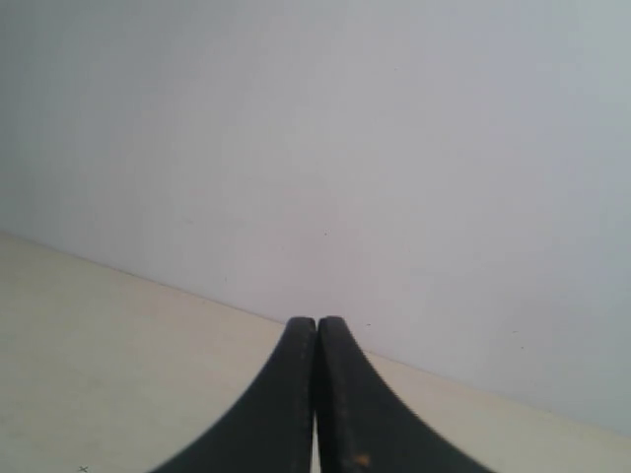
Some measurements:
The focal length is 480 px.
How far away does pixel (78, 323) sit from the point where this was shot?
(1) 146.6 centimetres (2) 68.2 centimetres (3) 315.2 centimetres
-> (2)
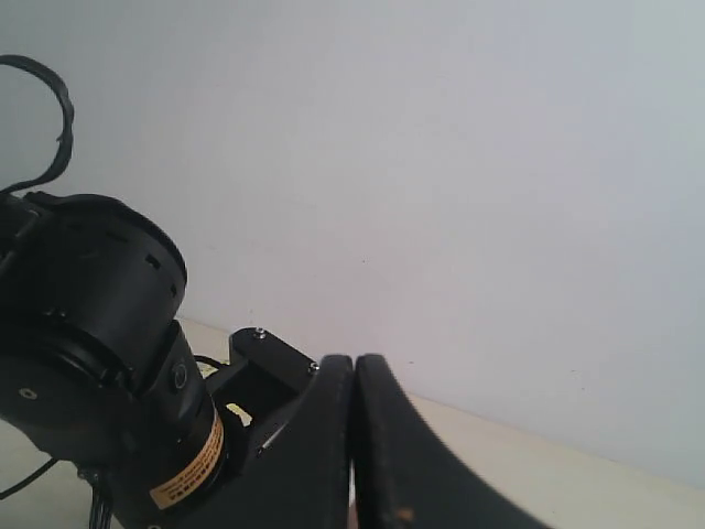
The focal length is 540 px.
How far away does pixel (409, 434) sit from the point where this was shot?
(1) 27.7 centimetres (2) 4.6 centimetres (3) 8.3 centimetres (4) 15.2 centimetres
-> (3)
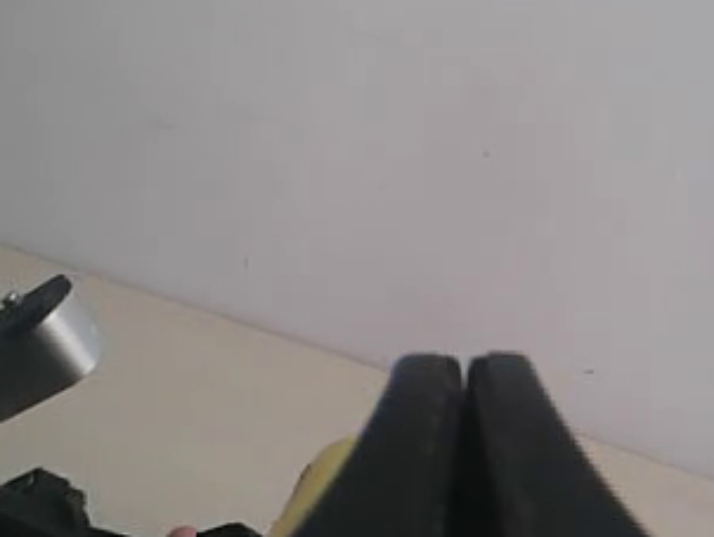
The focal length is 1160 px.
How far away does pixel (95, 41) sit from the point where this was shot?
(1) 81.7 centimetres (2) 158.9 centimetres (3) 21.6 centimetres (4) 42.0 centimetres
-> (1)
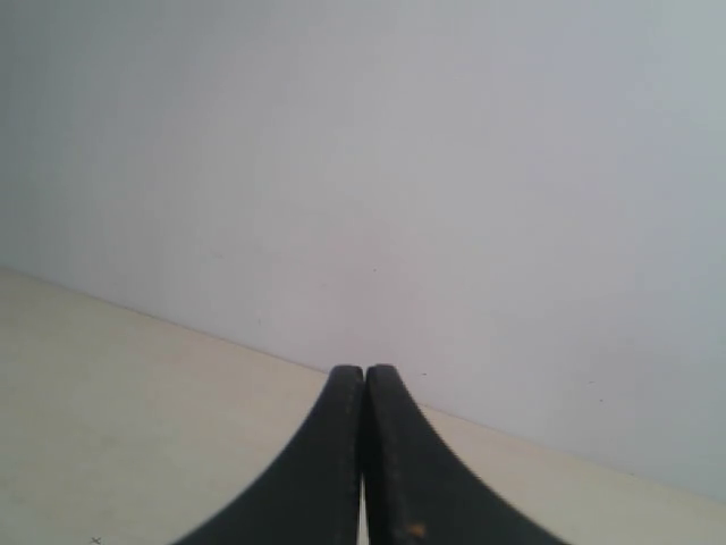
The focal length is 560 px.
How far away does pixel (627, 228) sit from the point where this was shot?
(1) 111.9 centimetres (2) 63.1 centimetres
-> (2)
